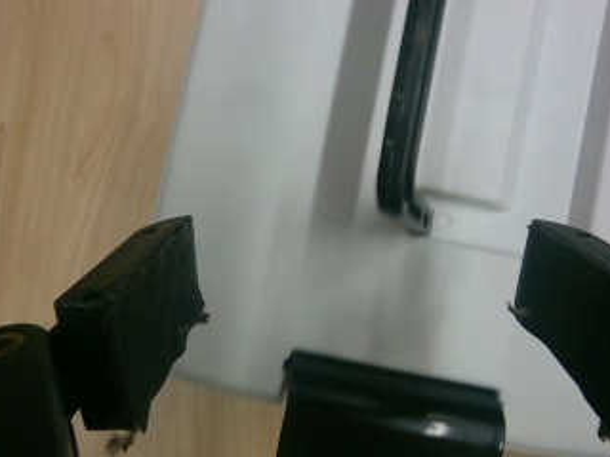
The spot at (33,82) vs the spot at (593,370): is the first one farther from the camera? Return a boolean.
true
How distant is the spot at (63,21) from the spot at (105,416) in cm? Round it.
about 31 cm
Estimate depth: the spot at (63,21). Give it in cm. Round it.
about 29 cm
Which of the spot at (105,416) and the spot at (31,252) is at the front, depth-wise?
the spot at (105,416)
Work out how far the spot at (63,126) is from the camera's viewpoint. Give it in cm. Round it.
about 29 cm
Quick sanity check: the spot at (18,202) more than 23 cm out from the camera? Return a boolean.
true
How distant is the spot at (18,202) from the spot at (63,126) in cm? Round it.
about 6 cm
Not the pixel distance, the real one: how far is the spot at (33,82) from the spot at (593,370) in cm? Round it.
about 35 cm
